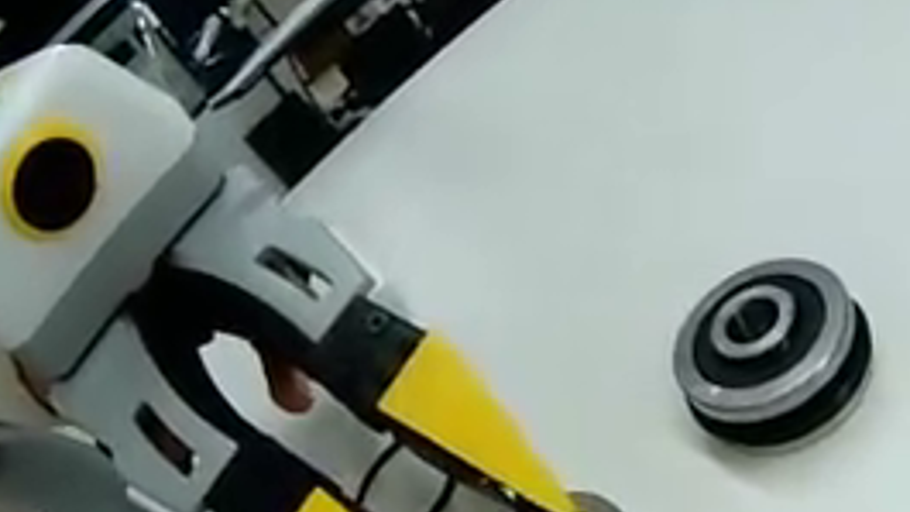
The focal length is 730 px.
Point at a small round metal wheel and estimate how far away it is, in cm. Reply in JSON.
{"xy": [774, 355], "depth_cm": 14.1}
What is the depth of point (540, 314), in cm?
23.8
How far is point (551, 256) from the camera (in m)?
0.26
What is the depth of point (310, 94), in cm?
399.7
